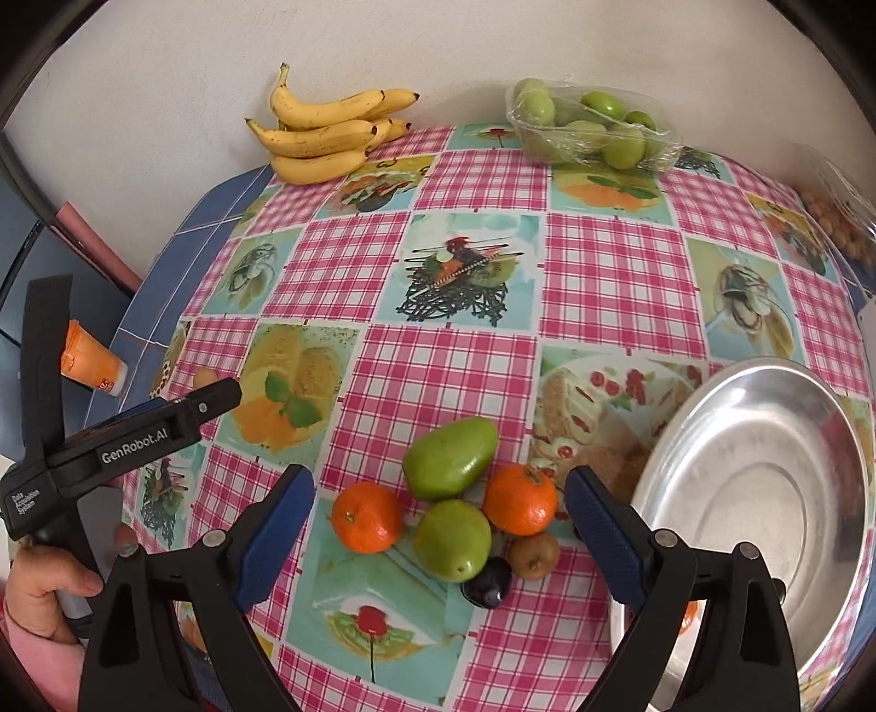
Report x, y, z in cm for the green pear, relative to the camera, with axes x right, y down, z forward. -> [0.7, 7.1, 13.3]
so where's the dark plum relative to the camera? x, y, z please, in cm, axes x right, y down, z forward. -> [2.5, 10.4, 14.0]
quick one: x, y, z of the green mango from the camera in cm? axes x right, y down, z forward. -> [0.7, 4.0, 16.4]
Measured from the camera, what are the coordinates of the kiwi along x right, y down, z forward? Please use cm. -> [4.6, 8.7, 14.3]
